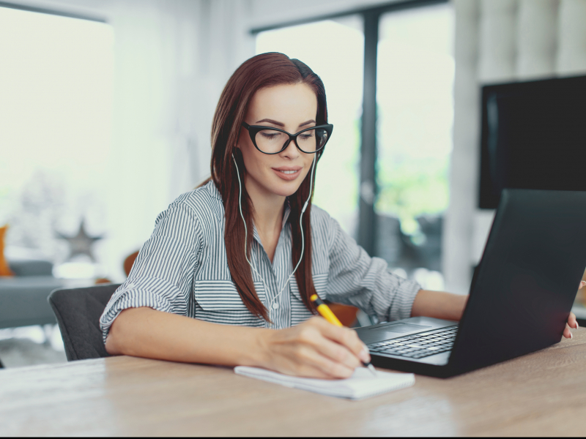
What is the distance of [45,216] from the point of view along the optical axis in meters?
4.97

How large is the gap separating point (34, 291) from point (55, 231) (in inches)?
67.2

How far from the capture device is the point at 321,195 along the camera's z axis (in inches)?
194

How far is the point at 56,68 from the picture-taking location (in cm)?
488

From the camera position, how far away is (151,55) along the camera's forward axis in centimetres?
519

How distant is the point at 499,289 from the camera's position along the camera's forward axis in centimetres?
70

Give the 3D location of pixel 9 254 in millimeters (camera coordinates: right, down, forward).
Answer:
(-2333, 286, 4645)

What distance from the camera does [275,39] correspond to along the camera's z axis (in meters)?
5.27

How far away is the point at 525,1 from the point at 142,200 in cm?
349

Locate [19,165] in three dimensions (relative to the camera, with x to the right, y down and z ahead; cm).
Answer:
(-230, -45, 475)

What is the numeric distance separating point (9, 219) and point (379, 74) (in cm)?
333

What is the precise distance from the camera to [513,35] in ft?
11.7

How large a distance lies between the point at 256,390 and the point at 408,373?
21 centimetres

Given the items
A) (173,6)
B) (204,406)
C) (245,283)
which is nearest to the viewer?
(204,406)

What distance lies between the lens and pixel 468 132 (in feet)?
12.3

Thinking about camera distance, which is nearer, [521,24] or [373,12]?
[521,24]

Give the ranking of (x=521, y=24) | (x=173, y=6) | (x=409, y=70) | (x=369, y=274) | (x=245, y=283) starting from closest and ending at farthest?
(x=245, y=283), (x=369, y=274), (x=521, y=24), (x=409, y=70), (x=173, y=6)

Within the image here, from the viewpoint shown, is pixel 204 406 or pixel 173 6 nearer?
pixel 204 406

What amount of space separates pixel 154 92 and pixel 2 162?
144cm

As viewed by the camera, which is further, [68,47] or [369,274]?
[68,47]

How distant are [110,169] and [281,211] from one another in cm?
415

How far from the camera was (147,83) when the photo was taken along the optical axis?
5.18 metres

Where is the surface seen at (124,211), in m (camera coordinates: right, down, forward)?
(-1.51, -0.07, 5.08)
